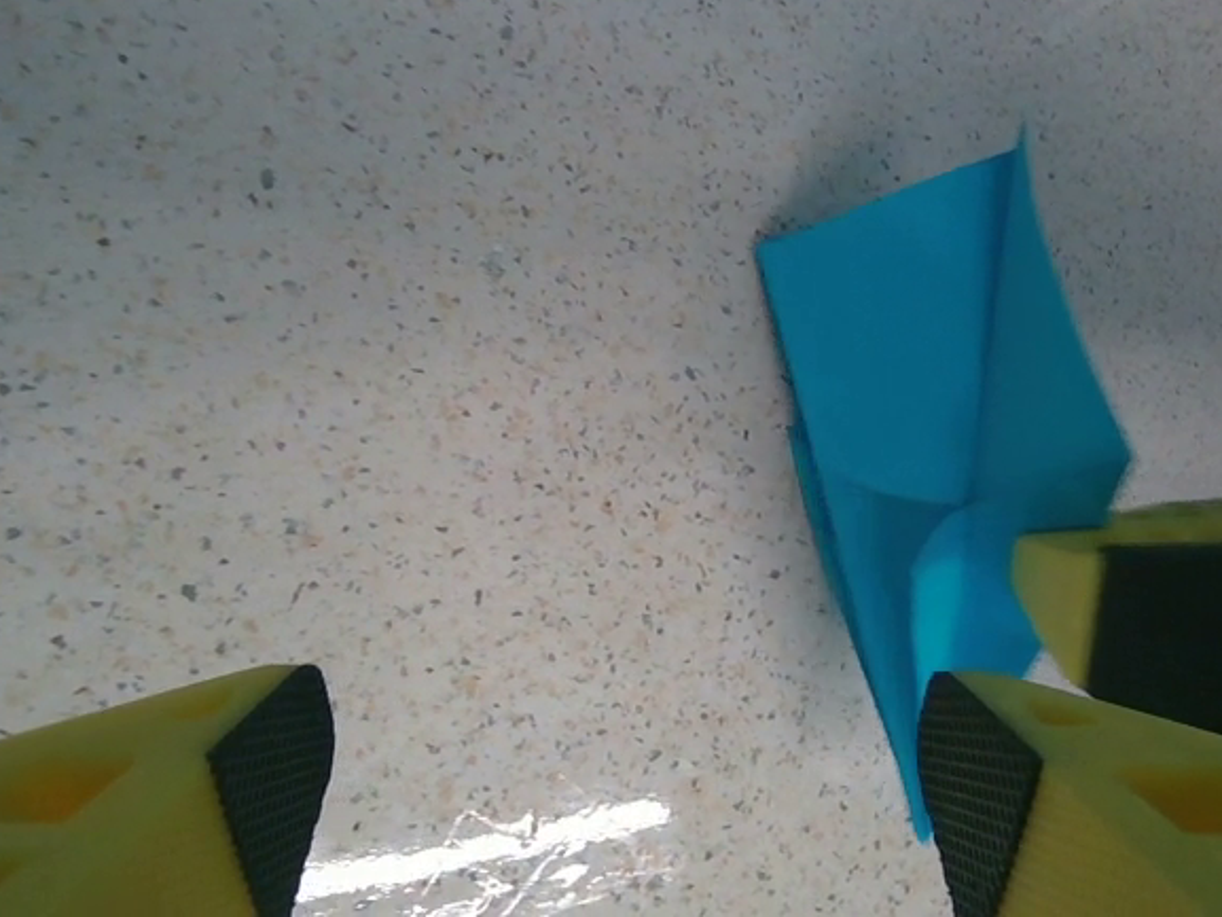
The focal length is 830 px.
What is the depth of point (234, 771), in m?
0.07
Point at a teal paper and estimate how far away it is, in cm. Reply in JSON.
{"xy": [958, 430], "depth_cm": 27.3}
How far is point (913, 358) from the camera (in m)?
0.28
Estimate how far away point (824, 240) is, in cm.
28.3
